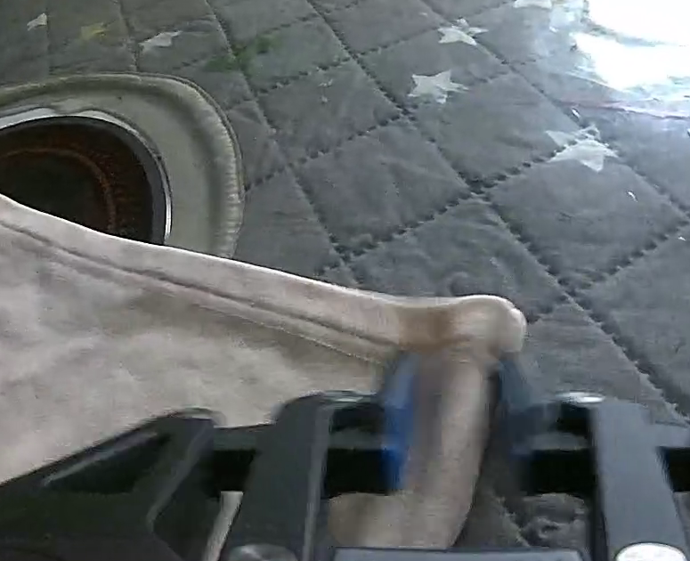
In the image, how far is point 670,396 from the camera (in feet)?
0.53

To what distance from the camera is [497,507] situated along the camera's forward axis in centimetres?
14.4

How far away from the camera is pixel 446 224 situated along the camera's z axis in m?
0.22

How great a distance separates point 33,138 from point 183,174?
12.0 cm

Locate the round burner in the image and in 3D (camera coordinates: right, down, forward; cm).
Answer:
(87, 171), at (-12.4, -4.8, 29.6)

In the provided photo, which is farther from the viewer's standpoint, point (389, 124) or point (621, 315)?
point (389, 124)

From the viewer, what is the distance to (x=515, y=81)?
267 millimetres

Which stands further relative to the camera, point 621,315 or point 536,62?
point 536,62

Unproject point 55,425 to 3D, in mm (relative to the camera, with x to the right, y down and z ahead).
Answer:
(-94, 48, 197)

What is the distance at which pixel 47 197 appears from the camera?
29.1 cm

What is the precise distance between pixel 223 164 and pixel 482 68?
0.12 meters

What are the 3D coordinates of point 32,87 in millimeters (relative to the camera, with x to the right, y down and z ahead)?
(-197, -111, 365)

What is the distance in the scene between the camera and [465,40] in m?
0.29

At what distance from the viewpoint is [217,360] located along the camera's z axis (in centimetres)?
19.9

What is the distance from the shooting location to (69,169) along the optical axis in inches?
11.83

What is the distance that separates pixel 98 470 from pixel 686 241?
18.6cm

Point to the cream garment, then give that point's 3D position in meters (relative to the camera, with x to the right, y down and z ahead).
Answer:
[38, 358], at (-0.110, 0.029, 0.218)

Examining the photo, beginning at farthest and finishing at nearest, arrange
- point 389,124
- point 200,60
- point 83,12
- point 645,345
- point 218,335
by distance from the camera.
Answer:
point 83,12, point 200,60, point 389,124, point 218,335, point 645,345

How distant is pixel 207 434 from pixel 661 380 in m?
0.13

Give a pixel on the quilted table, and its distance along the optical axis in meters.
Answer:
(635, 215), 0.207 meters
